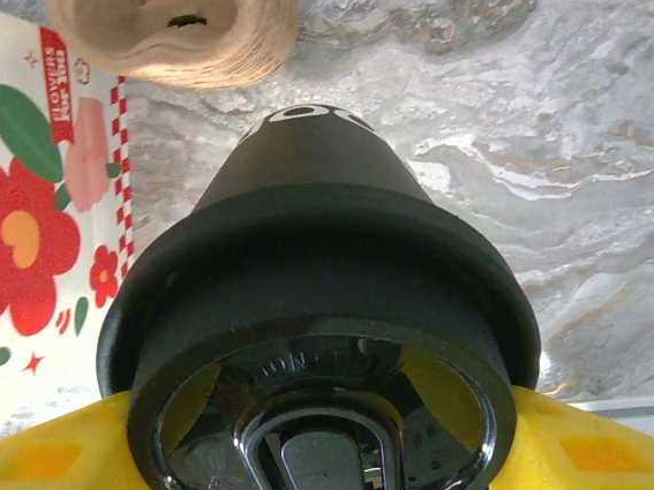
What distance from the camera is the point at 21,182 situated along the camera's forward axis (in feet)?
0.783

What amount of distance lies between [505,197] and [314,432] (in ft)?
1.006

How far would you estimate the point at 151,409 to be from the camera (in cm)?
7.1

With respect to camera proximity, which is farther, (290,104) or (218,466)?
(290,104)

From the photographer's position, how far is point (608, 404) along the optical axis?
37.2 cm

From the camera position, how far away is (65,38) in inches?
8.30

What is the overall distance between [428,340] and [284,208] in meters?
0.029

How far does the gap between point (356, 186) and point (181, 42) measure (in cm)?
17.9

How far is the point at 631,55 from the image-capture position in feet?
1.031

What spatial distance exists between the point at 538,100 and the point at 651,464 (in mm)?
310

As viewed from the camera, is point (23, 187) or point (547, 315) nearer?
point (23, 187)

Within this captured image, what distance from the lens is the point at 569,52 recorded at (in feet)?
1.038

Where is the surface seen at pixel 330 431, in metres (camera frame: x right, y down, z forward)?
(0.001, 0.031, 0.075)

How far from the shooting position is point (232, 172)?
10.4cm

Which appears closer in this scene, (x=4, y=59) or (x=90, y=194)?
(x=4, y=59)

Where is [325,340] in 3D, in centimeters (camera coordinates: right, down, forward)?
(0.0, 1.5, 7.0)

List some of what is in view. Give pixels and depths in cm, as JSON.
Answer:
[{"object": "takeout coffee", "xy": [324, 316], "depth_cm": 6.2}]

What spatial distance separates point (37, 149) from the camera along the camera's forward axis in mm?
250
